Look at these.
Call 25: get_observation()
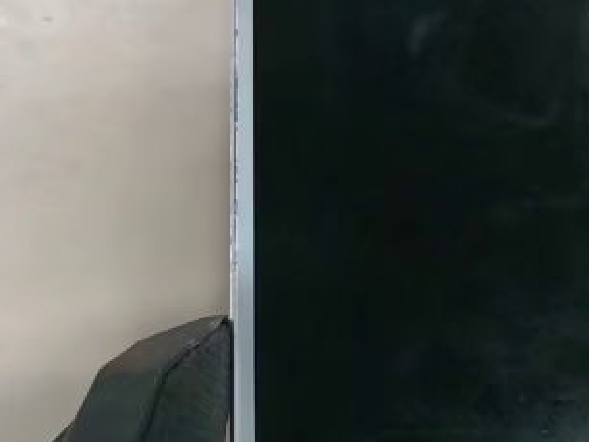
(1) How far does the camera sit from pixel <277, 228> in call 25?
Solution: Approximately 10.7 centimetres
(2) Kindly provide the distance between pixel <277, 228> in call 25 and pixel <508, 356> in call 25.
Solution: Approximately 3.6 centimetres
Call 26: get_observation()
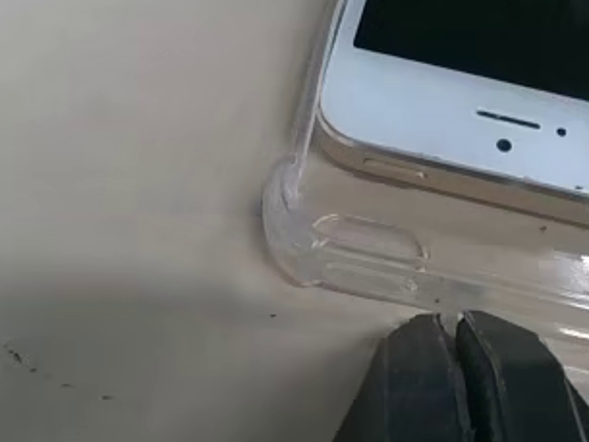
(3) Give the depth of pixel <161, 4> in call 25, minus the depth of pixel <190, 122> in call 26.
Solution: 3.6 centimetres
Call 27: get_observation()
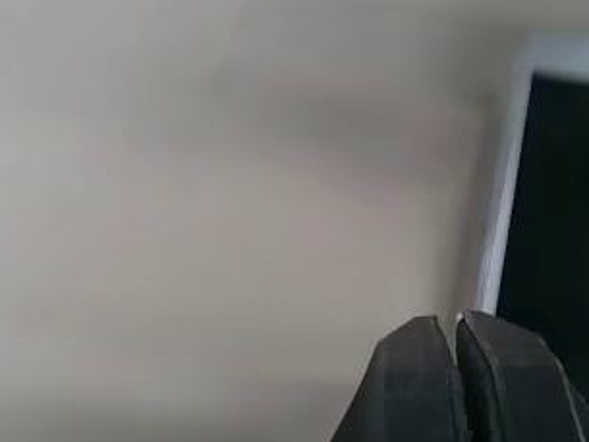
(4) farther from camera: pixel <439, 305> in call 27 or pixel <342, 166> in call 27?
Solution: Pixel <342, 166> in call 27
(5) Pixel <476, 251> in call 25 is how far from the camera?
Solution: Approximately 10.1 centimetres
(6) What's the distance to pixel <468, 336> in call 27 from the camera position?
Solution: Approximately 7.9 centimetres
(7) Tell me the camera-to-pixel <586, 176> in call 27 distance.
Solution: Approximately 16.8 centimetres
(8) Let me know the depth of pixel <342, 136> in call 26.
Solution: Approximately 10.9 centimetres
